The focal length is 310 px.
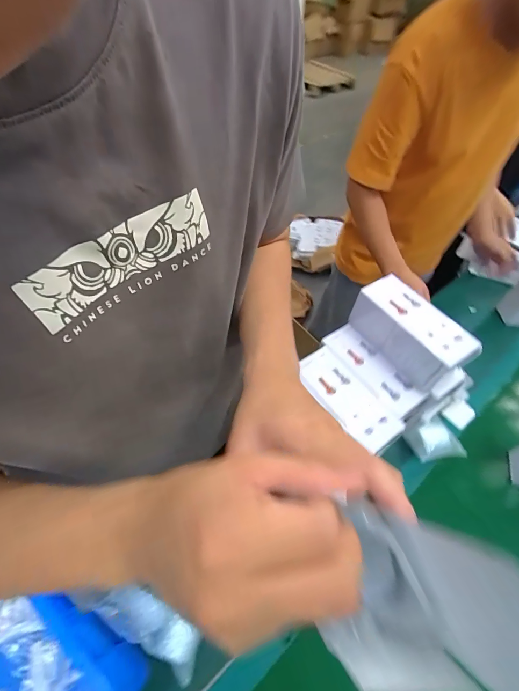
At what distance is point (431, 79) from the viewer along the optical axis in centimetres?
57.8

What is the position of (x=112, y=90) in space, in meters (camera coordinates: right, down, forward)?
(-0.077, -0.134, 0.164)

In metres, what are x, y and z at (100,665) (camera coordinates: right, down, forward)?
(-0.240, 0.483, 0.469)

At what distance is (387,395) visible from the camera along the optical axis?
45.0cm

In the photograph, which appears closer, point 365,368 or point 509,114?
point 365,368

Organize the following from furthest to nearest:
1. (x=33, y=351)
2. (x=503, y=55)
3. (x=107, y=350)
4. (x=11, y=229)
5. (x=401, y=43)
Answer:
(x=401, y=43) → (x=503, y=55) → (x=107, y=350) → (x=33, y=351) → (x=11, y=229)

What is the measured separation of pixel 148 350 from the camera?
0.267 meters

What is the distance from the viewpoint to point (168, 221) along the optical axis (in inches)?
8.59

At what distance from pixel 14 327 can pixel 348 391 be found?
399mm

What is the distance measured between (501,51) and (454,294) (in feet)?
2.295

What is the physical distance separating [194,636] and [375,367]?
1.584ft

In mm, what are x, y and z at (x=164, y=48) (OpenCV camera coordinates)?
(-52, -163, 171)

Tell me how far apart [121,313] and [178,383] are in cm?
11.4

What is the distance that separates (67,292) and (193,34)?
16.7cm

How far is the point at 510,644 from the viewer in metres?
0.117

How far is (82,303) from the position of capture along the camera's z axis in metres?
0.202

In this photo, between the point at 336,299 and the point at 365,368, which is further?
the point at 336,299

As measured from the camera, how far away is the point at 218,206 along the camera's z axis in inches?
9.42

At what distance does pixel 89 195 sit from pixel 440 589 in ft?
0.895

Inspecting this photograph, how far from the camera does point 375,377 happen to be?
46.6 cm

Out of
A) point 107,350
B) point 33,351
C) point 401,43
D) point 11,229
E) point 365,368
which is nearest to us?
point 11,229

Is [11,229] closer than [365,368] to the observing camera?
Yes

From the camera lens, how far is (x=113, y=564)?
16.5 cm
